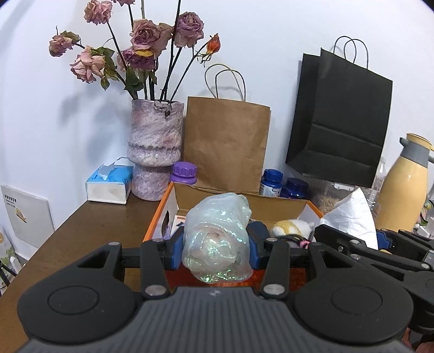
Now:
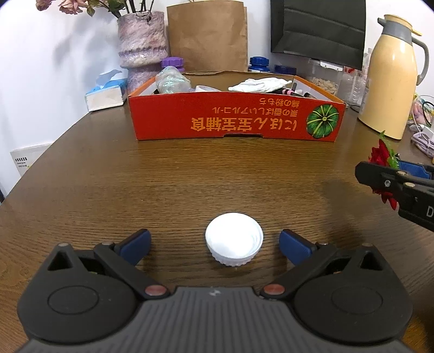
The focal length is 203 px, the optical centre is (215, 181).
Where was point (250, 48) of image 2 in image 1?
[266, 158]
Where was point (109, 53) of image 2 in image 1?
[116, 128]
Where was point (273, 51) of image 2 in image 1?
[288, 164]
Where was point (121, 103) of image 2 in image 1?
[124, 202]
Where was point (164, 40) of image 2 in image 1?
[179, 139]
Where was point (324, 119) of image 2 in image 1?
hidden
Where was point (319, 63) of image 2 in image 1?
[333, 184]
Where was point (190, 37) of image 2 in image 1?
[206, 141]
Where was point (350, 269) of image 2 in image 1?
on the gripper
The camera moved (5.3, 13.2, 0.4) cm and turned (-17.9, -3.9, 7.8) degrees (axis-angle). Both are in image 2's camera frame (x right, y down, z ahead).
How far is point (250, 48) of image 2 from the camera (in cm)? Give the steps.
In image 1: (266, 158)
Lens distortion: too large to triangulate
Depth ≈ 49.7 cm
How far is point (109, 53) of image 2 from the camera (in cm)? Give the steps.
In image 1: (116, 128)
Lens distortion: too large to triangulate
Depth ≈ 47.9 cm
